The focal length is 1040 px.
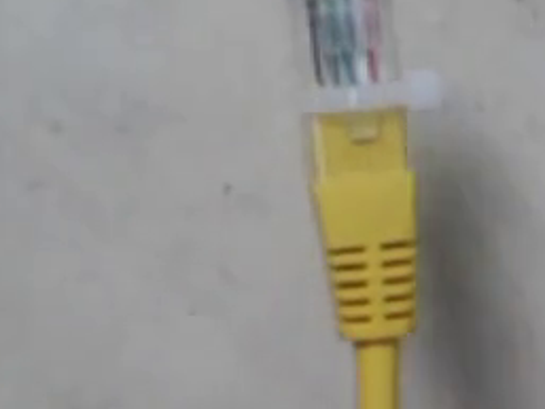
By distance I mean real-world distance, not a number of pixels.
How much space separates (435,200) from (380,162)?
0.04 meters

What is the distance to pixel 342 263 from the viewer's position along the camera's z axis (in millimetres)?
112

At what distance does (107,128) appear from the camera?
0.488 feet

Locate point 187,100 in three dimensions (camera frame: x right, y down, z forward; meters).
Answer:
(-0.012, -0.014, 0.148)

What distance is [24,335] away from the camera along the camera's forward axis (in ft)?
0.50

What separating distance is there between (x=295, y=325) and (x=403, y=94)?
0.167 feet

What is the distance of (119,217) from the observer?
150mm

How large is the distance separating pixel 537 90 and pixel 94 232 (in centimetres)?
6.5

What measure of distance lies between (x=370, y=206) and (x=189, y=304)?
48 millimetres

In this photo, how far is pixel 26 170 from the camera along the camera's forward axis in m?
0.15

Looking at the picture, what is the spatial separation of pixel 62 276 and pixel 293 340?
3.4 cm

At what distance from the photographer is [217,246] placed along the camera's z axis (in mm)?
150

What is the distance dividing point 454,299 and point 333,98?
50 millimetres

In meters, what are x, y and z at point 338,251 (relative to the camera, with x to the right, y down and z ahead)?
(0.007, 0.005, 0.112)

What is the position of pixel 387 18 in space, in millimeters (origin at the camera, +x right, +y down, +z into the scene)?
(12, -20, 111)

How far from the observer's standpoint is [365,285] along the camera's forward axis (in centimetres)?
11.2

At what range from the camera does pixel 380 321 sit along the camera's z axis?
11.2 centimetres

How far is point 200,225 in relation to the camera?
0.491 ft
